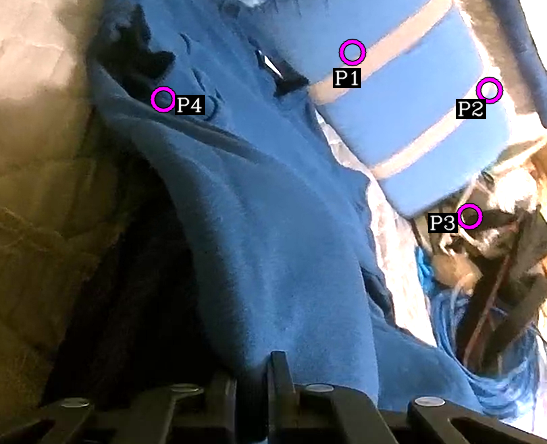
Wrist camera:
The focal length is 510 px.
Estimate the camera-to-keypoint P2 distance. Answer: approximately 864 millimeters
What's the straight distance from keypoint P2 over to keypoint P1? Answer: approximately 321 millimeters
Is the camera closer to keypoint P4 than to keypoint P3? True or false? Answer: true
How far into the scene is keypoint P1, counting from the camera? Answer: approximately 726 millimeters
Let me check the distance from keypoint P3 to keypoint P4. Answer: approximately 824 millimeters
